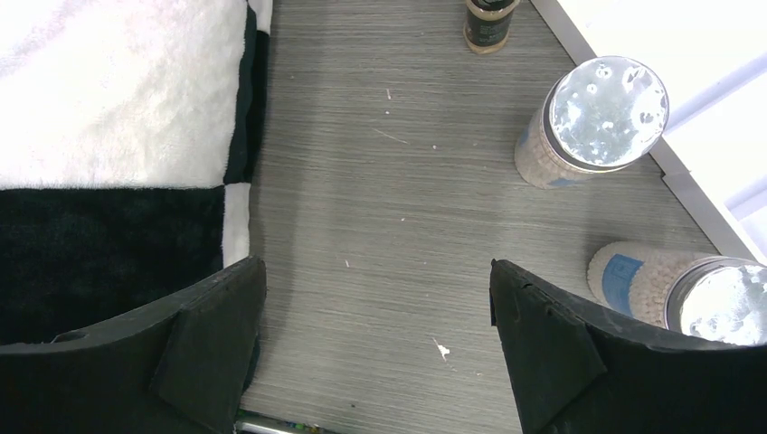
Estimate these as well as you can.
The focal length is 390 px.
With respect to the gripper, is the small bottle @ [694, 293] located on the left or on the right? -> Right
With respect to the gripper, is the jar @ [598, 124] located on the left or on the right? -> Right
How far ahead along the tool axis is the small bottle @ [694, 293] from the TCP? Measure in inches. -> ~0.4 inches
